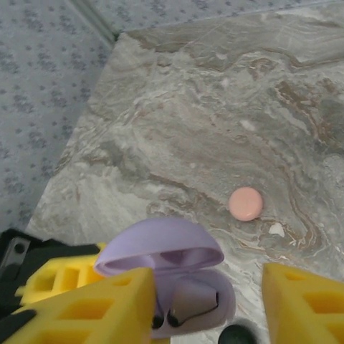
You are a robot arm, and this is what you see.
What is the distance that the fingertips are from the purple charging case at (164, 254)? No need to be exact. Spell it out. two centimetres
